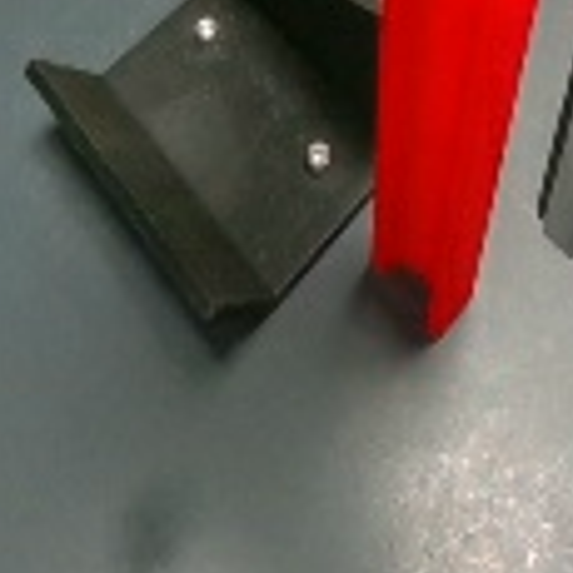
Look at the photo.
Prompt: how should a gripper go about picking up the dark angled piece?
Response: grip it gently by its raised edge and lift slowly so it doesn't tip or scrape the surface.

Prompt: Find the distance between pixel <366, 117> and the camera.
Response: ~33.4 cm

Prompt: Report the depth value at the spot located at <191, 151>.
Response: ~33.7 cm

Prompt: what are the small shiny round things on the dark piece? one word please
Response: screws

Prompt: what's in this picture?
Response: a dark bracket-like piece with two shiny fasteners sits on a grey surface next to a bright red upright part, with a bit of another object at the right edge.

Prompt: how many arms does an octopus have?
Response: an octopus has eight arms.

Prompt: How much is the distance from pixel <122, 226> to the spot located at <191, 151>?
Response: ~3.7 cm

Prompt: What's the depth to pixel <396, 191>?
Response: ~27.1 cm

